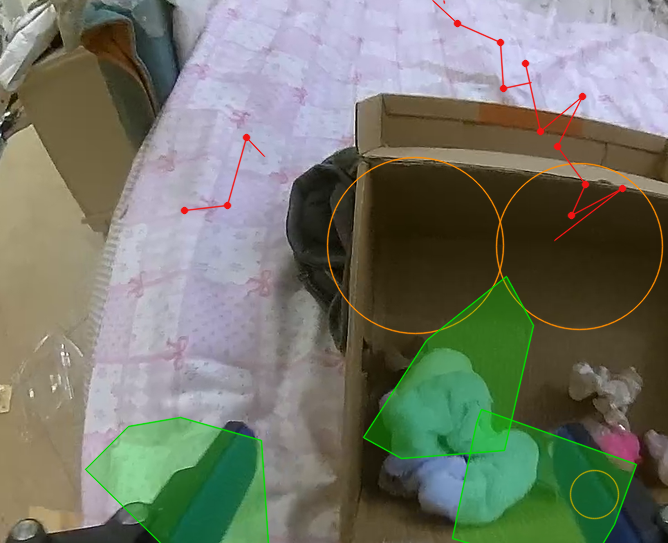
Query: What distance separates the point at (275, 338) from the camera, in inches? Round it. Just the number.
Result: 12
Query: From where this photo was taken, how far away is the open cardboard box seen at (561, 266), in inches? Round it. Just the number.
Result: 11
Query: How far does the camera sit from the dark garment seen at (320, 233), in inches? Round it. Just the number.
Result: 13
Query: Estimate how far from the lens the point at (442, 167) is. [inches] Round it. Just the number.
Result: 8
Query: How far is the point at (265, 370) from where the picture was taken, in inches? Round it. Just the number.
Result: 12
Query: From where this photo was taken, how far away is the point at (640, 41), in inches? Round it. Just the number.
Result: 25
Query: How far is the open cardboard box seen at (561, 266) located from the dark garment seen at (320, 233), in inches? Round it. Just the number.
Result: 7
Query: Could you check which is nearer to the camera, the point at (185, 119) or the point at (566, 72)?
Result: point at (185, 119)
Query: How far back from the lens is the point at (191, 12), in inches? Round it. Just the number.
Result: 17
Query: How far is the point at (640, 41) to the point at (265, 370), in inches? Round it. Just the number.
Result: 38
